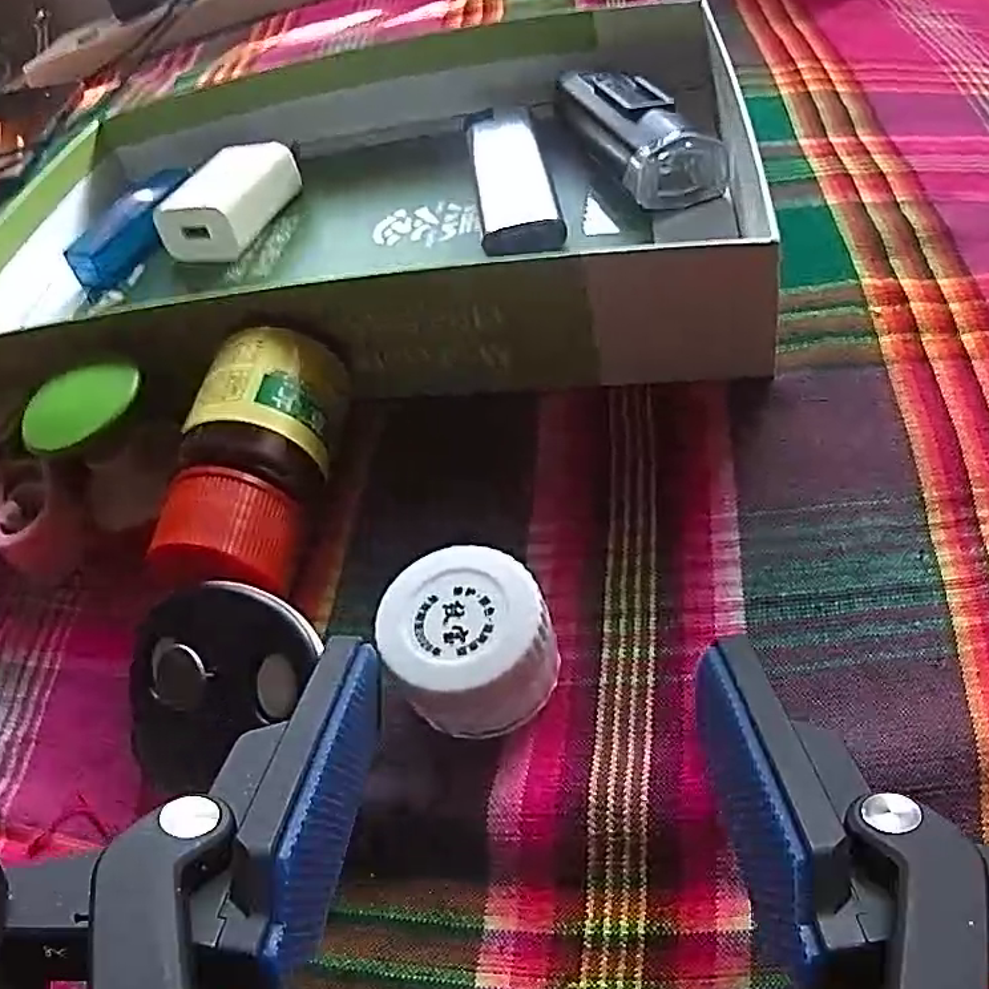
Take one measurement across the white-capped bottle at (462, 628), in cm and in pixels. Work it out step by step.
Actual span ~ 3.1 cm
Edge pixels: (427, 555), (513, 731)
Span in the image = sqrt((513 - 427)**2 + (731 - 555)**2) = 196 px
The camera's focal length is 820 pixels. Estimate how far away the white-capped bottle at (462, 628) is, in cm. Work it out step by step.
Depth = focal length * actual span / span in the image = 820 * 3.1 / 196 = 13.0 cm
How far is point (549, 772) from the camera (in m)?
0.122
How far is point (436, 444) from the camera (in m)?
0.174
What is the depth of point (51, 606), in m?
0.162
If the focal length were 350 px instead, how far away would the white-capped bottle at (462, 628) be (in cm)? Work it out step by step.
Depth = focal length * actual span / span in the image = 350 * 3.1 / 196 = 5.5 cm
